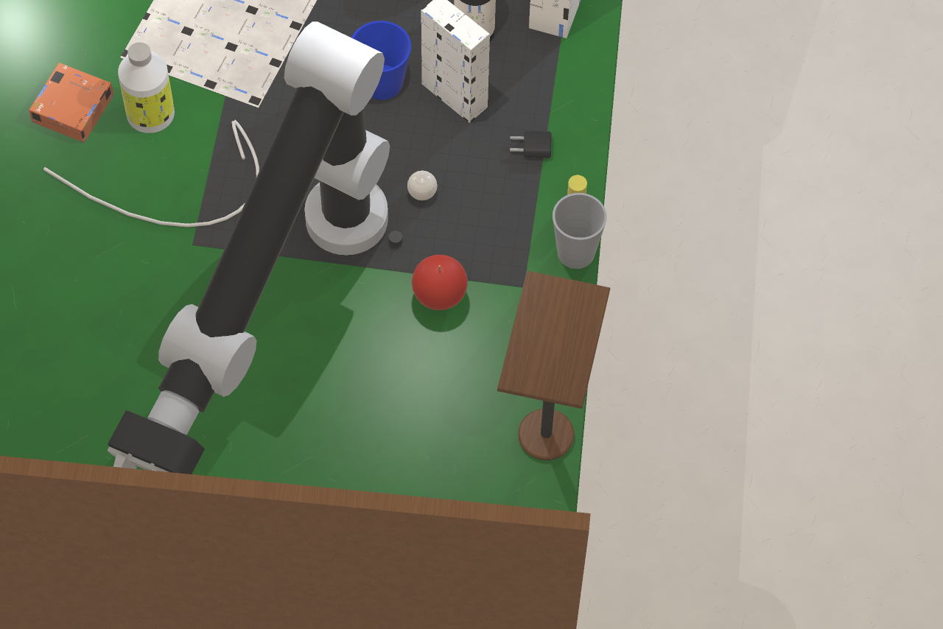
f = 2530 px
Prompt: Need depth of the cap at pixel (395, 239) from the camera. Give it in m.
Response: Around 3.35 metres.

Prompt: Please report the distance between the lens and the bottle at pixel (146, 89). Give it in m.
Response: Around 3.35 metres.

Prompt: Let me know the depth of the cup at pixel (393, 51). Give it in m.
Response: Around 3.47 metres.

Prompt: Give me the range from the camera to the spot at pixel (420, 285). Give it in m.
Response: Around 3.27 metres.

Prompt: Roughly how far is the cap at pixel (395, 239) from the cup at pixel (393, 51) in the actual scene in m?
Response: Around 0.28 metres.

